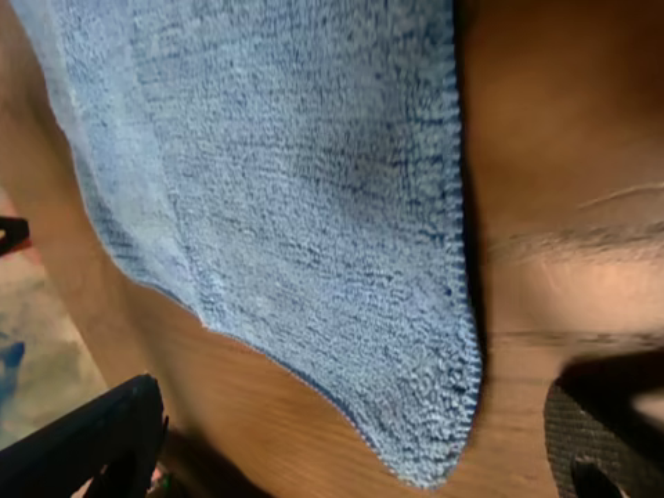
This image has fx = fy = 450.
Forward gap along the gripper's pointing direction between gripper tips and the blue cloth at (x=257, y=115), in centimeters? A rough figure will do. around 5 centimeters
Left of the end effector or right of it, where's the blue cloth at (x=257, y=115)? left
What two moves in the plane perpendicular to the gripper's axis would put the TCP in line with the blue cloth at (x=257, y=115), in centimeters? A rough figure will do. 3 centimeters left and 5 centimeters up
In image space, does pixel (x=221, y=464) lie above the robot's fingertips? no
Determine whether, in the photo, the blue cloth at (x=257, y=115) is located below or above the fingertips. above
